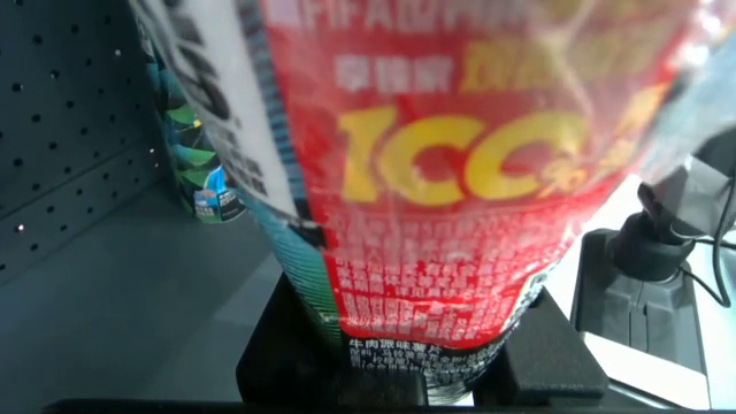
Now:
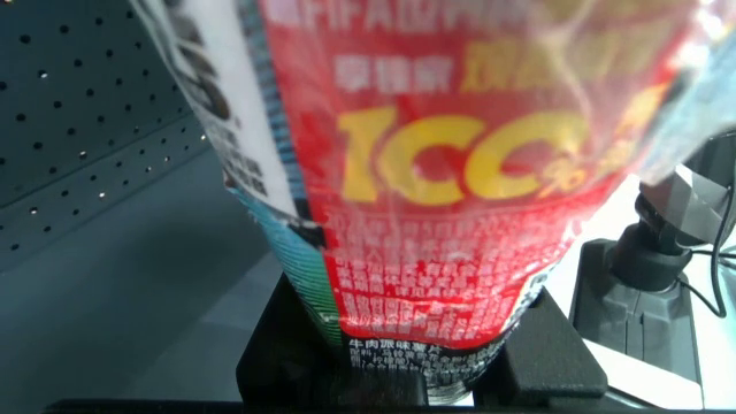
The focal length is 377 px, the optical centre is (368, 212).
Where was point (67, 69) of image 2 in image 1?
[44, 81]
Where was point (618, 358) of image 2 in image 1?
[621, 350]
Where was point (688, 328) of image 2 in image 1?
[692, 317]
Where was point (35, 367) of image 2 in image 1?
[27, 392]
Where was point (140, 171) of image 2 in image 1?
[129, 182]
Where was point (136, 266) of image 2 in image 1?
[129, 280]
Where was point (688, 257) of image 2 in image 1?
[690, 246]
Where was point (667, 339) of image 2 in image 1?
[671, 330]
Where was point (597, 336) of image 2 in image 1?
[600, 328]
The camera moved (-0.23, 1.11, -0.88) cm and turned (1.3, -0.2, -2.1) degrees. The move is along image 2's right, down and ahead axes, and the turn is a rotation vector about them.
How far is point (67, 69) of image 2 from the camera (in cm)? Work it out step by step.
Match in image 1: (44, 81)
Lens distortion: small
With the camera's turn undone = (44, 81) rotated by (-1.3, 0.2, 2.1) degrees = (54, 79)
Shift in x = 54 - 67 = -13 px
Pixels from centre = 54 - 368 = -314 px
Depth = (focal length × move right - pixels from centre × move ahead) / shift = (377 × (-0.23) - (-314) × (-0.88)) / (-13) = (-86.71 - 276.32) / (-13) = -363.03 / (-13) = 27.9 cm
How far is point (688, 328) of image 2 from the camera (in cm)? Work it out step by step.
Match in image 1: (692, 317)
Lens distortion: small
With the camera's turn undone = (692, 317) rotated by (-1.3, 0.2, 2.1) degrees = (692, 339)
Shift in y = 339 - 328 = 11 px
Pixels from centre = 339 - 212 = 127 px
Depth = (focal length × move down - pixels from centre × move ahead) / shift = (377 × 1.11 - 127 × (-0.88)) / 11 = (418.47 - (-111.76)) / 11 = 530.23 / 11 = 48.2 cm
